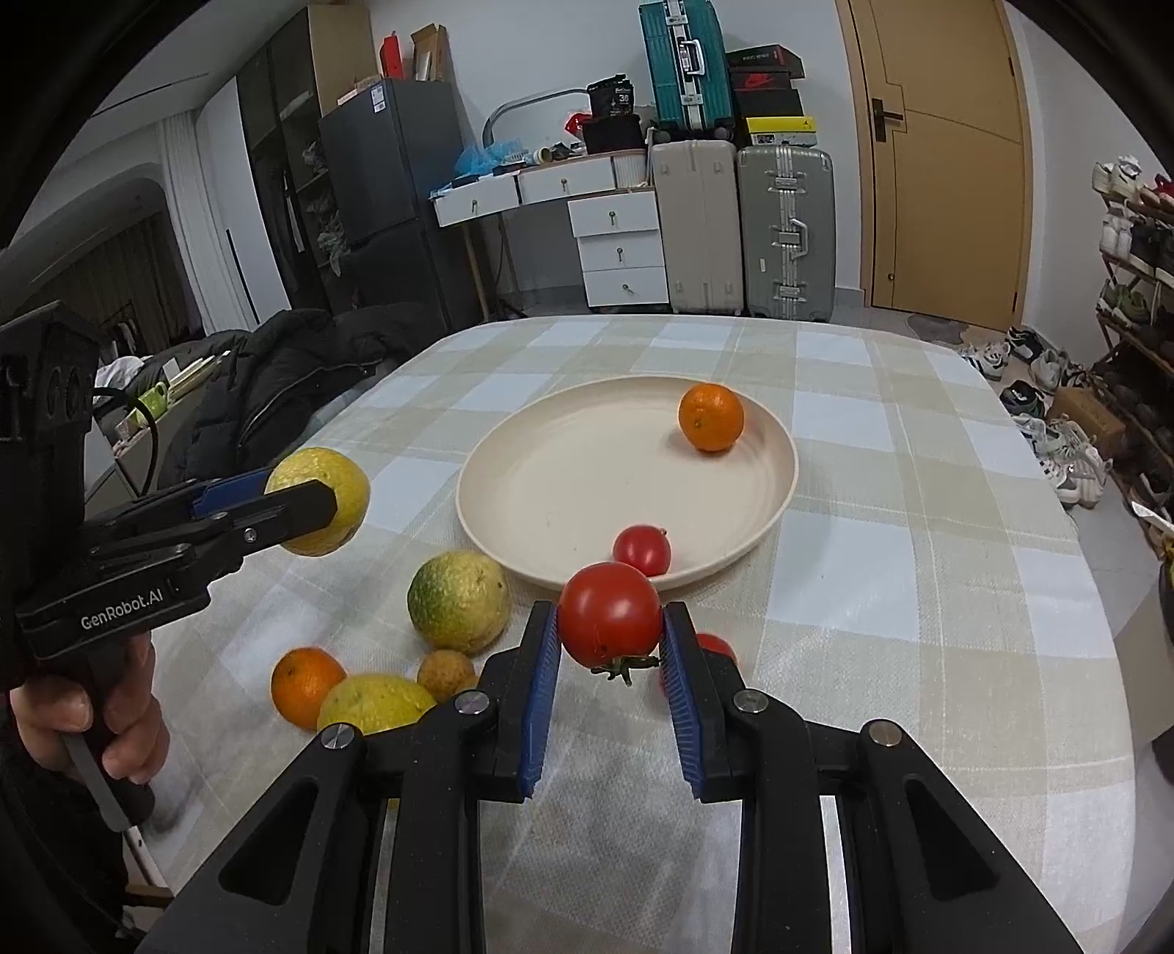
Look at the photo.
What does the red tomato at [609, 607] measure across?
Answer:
2.7 cm
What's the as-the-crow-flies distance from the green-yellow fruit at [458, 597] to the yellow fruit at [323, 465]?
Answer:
8.0 cm
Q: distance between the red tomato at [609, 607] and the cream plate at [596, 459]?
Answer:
19.4 cm
